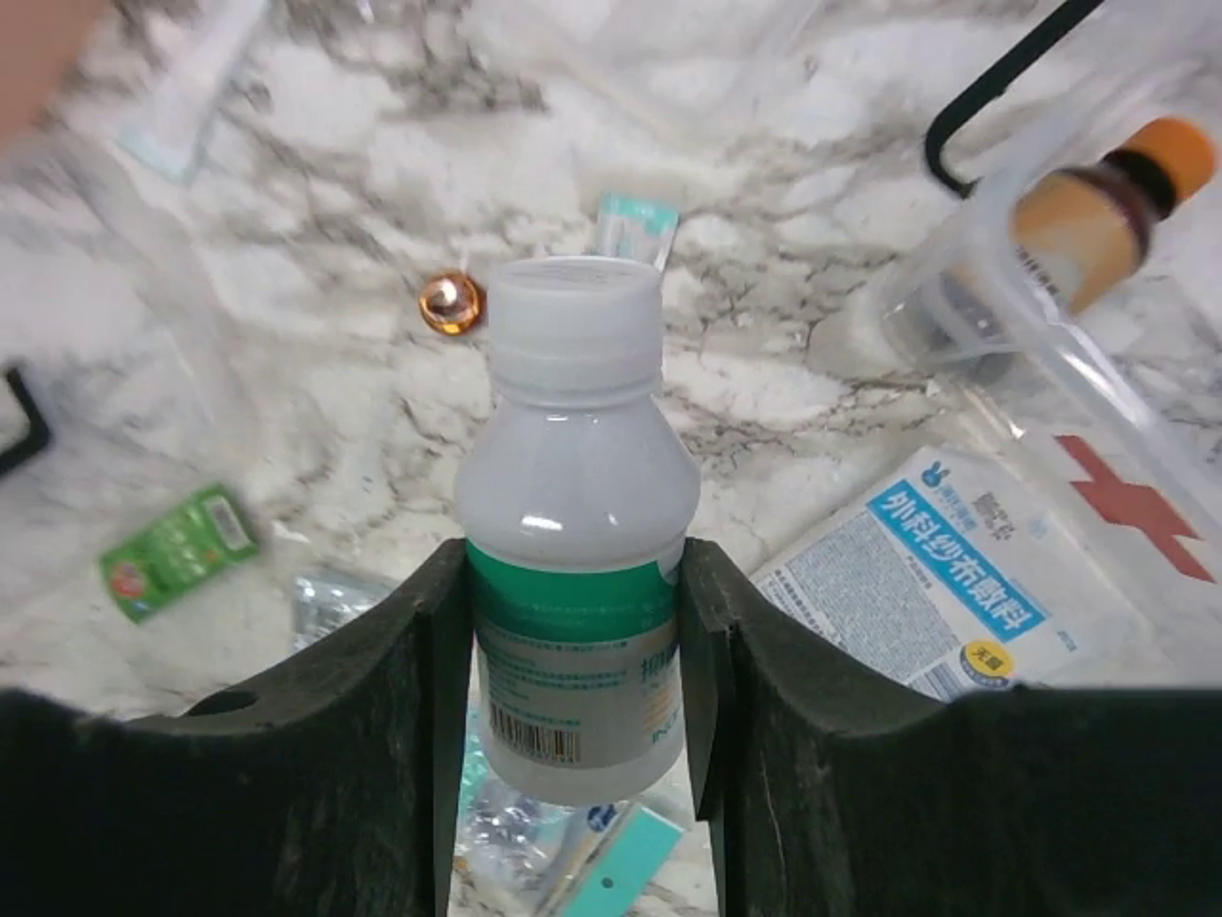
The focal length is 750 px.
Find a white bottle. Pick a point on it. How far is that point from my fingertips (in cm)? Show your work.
Where the fingertips would meet: at (580, 554), depth ≈ 14.9 cm
White bottle: at (569, 478), depth ≈ 11.8 cm
Ahead = object depth − fingertip depth = 11.8 − 14.9 = -3.1 cm
Right of the fingertips ≈ 0.0 cm
Down from the fingertips ≈ -1.6 cm
Straight-line distance = √(ahead² + right² + down²) = √((-3.1)² + 0.0² + (-1.6)²) = 3.5 cm
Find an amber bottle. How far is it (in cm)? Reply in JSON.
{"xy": [1089, 201], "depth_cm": 23.7}
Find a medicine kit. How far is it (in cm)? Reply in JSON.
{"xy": [1125, 501], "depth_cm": 22.4}
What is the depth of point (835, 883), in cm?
6.3
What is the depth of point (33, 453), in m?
0.311
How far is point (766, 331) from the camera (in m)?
0.296
